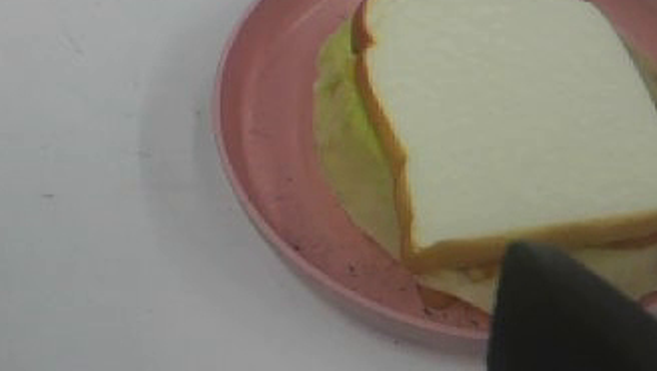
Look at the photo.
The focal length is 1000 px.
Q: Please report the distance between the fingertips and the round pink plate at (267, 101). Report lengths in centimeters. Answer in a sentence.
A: Distance is 32.2 cm.
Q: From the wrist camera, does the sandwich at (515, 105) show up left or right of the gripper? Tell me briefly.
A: Hmm, right.
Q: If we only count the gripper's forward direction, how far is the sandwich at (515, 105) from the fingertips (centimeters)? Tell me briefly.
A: Looks like 24.3 cm.
